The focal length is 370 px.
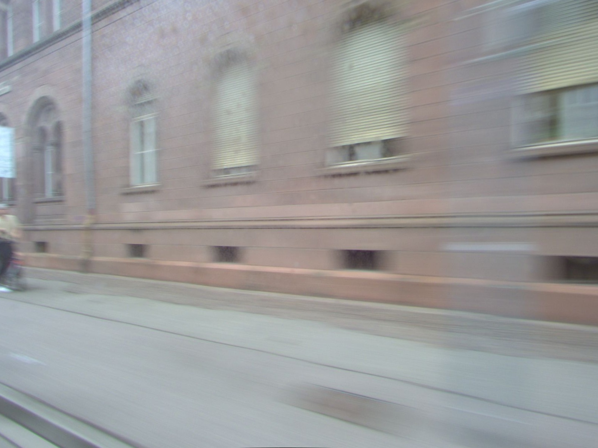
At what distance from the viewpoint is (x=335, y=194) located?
690 cm

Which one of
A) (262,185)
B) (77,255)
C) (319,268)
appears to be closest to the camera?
(319,268)

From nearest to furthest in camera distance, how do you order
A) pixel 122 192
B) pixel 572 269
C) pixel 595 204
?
pixel 595 204
pixel 572 269
pixel 122 192

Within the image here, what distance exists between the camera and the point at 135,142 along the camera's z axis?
33.9ft

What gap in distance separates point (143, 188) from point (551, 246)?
8.83 metres

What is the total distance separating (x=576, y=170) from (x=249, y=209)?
555 cm

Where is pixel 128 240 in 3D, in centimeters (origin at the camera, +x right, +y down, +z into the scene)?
(-466, 45, 980)

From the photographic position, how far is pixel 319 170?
23.1 ft

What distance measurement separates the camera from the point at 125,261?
31.9 ft

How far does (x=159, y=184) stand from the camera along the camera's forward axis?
9309mm

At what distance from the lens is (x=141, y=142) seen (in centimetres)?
1065

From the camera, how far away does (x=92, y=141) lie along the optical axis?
35.3ft

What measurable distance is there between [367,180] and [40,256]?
11.5m

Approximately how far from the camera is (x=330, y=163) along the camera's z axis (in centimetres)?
699

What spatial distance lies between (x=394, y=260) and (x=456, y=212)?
121 centimetres

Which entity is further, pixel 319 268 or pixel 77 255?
pixel 77 255

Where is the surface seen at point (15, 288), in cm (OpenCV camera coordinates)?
(-618, 134, 771)

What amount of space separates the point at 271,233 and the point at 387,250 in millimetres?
2390

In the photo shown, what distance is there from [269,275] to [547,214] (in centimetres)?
471

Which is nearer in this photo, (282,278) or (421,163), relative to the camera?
(421,163)

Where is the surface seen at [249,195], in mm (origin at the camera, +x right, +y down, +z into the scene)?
(-1081, -594, 7896)

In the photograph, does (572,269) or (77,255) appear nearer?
(572,269)

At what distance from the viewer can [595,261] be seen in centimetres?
523
